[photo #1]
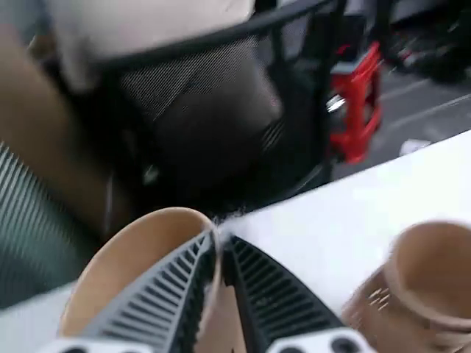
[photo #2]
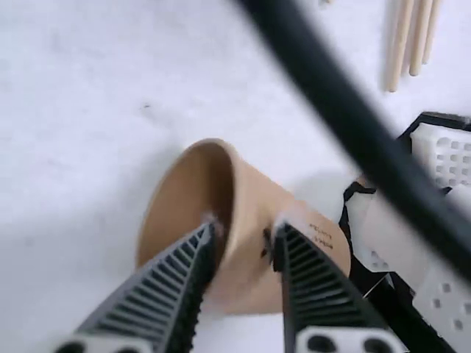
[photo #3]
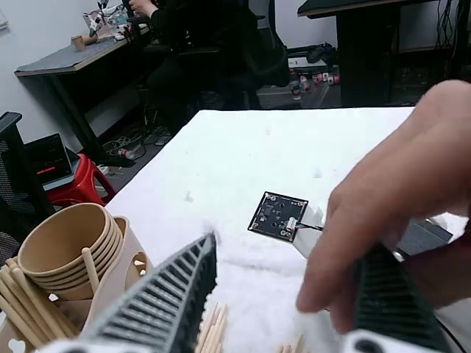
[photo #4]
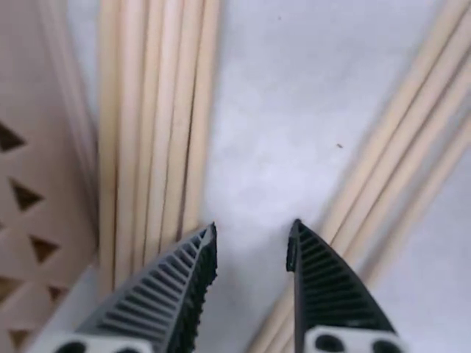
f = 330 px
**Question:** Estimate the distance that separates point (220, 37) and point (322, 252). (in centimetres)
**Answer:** That's roughly 7.4 centimetres.

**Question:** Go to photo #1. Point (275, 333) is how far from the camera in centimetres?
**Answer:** It's 8.0 centimetres away.

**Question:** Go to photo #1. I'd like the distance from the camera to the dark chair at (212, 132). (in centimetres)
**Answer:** About 68.8 centimetres from the camera.

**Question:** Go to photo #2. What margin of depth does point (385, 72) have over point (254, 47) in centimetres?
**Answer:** Something like 2.6 centimetres.

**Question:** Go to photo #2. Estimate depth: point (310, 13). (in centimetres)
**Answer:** About 14.9 centimetres from the camera.

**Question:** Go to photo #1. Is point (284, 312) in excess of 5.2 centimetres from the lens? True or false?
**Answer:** true

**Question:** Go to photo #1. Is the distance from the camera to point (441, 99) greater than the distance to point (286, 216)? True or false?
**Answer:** true

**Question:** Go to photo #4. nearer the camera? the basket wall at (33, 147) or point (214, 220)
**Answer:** The basket wall at (33, 147), it seems.

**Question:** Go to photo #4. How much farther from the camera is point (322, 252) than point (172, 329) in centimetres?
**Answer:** The gap is 2.4 centimetres.

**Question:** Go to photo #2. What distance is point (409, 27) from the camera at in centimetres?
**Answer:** Depth: 16.7 centimetres.

